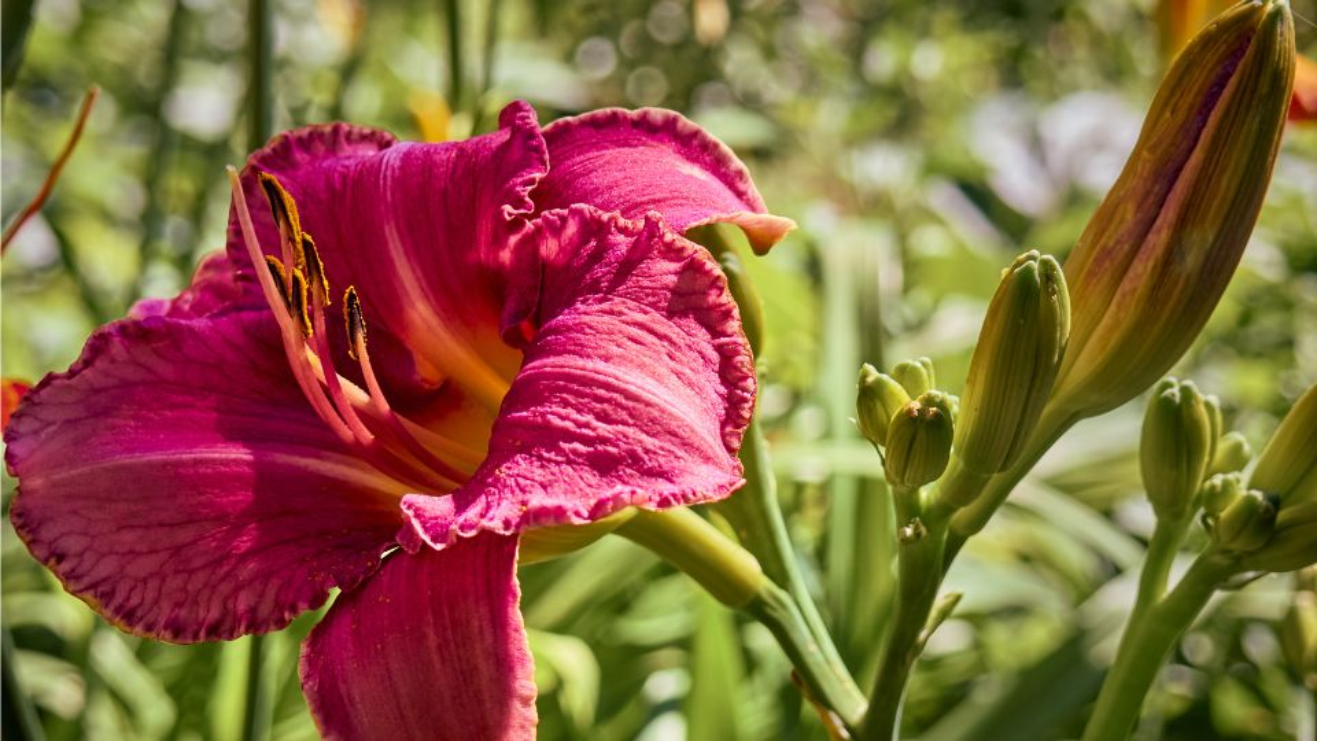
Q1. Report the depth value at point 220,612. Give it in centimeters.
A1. 31.9 cm

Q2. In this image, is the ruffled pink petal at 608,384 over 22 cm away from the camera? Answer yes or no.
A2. Yes

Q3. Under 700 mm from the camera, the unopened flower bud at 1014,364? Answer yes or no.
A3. Yes

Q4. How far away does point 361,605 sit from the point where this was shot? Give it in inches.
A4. 12.4 in

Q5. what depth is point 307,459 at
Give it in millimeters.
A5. 334 mm

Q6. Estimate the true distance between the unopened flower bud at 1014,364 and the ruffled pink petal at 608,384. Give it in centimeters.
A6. 6.8 cm

